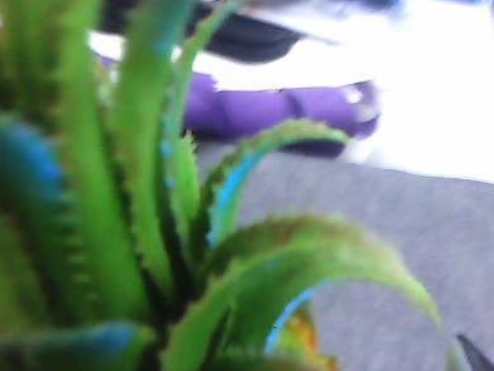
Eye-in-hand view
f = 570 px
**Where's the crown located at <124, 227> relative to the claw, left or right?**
left

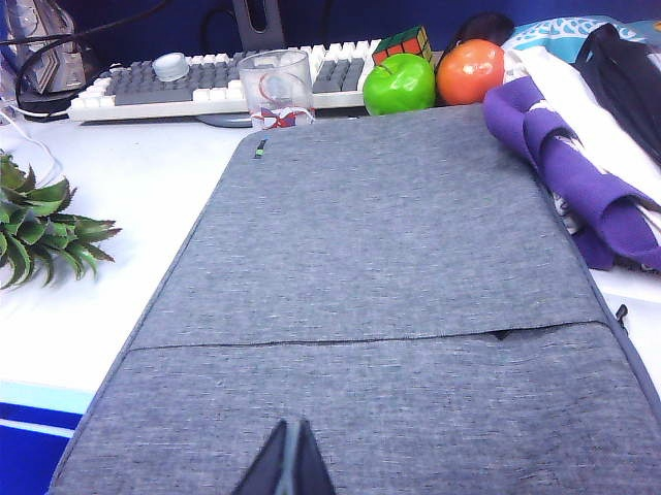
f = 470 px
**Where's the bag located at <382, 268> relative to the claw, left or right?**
right

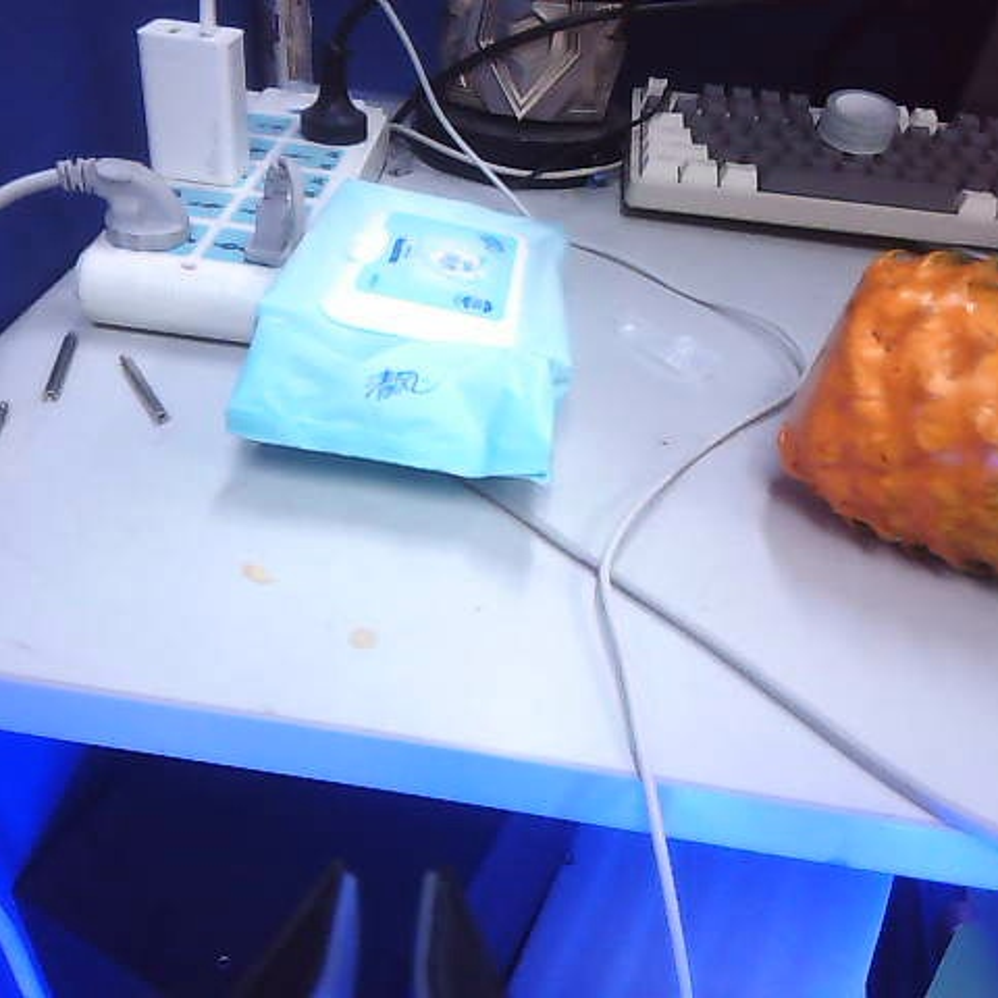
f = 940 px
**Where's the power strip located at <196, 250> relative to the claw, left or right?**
left

